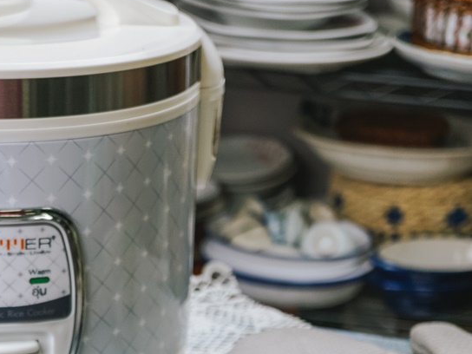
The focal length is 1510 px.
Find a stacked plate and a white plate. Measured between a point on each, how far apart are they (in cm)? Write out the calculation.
Stacked plate: at (283, 16), depth ~ 141.2 cm
White plate: at (252, 15), depth ~ 142.3 cm
Difference across the image ~ 2.8 cm
Depth difference = 142.3 - 141.2 = 1.1 cm
Straight-line distance = sqrt(difference across the image**2 + depth difference**2) = sqrt(2.8**2 + 1.1**2) = 3.0 cm
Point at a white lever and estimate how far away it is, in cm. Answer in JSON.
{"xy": [10, 348], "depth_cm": 105.1}
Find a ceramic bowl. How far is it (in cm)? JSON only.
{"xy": [286, 264], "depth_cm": 155.1}
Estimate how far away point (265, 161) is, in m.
1.71
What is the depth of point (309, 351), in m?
1.16
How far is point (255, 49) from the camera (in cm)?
143.1
